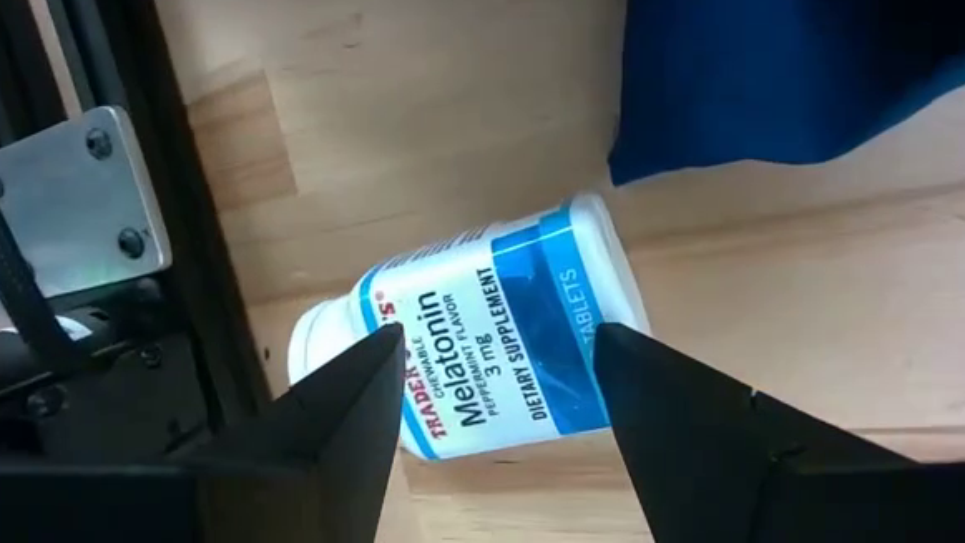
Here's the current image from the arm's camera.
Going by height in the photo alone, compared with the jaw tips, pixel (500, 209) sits higher.
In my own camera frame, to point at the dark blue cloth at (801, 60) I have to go up.
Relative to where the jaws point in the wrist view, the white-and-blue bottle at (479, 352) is 0.4 cm down.
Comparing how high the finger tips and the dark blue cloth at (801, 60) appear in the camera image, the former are lower.
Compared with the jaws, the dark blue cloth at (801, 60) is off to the right.
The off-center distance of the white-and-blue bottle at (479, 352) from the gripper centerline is 0.6 cm to the left.
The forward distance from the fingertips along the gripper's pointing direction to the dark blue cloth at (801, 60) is 1.7 cm.
